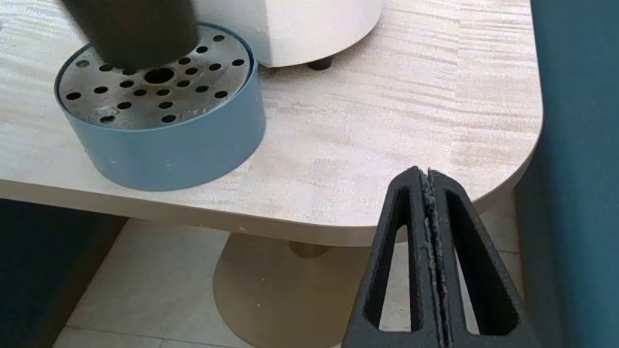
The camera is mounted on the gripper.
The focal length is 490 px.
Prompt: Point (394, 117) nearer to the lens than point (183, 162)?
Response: no

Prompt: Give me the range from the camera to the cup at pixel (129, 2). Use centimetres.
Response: 26.7 centimetres

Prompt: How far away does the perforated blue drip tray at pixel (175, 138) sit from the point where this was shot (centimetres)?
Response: 29.6 centimetres

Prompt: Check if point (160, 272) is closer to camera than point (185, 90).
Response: no

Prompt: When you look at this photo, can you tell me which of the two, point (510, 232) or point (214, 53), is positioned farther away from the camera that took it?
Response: point (510, 232)

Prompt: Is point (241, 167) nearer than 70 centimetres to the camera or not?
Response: yes

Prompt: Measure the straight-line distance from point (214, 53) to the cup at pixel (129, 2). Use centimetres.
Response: 8.3 centimetres

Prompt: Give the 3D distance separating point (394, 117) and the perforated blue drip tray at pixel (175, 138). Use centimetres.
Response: 15.4 centimetres

